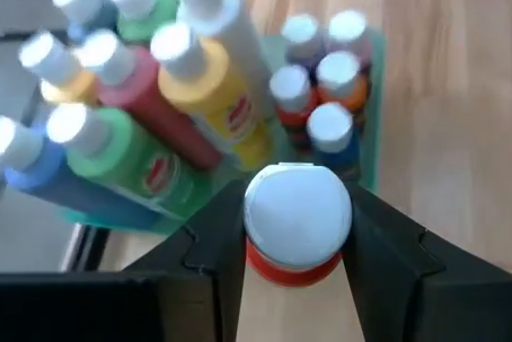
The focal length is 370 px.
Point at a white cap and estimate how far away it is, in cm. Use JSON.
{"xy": [298, 212], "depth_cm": 9.1}
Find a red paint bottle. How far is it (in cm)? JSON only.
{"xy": [293, 263], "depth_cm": 8.9}
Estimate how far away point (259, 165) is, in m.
0.336
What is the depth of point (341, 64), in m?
0.252
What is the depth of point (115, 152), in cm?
22.6
